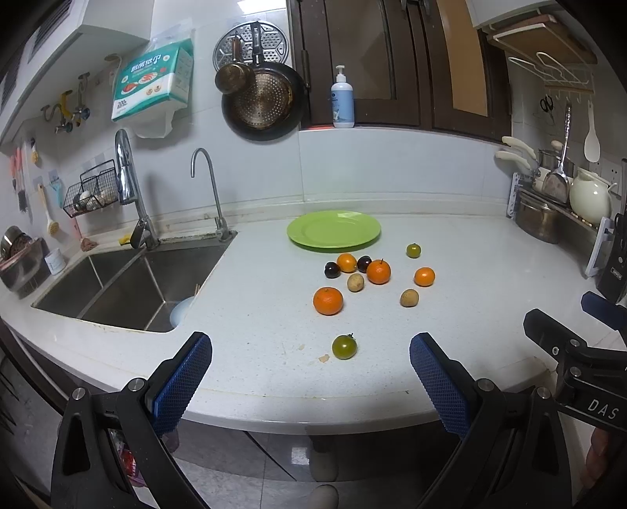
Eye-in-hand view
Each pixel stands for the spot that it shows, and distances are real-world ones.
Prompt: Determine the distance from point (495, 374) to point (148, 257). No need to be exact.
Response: About 87 centimetres apart.

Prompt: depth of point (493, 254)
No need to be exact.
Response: Close to 44 centimetres.

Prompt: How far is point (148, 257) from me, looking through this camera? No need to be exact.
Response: 64 centimetres.

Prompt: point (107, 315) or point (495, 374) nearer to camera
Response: That would be point (495, 374).

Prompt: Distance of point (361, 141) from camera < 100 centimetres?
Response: Yes.

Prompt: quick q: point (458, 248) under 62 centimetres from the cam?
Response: Yes.

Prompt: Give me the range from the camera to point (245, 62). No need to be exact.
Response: About 45 centimetres.

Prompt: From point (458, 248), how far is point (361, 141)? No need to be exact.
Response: Close to 37 centimetres.

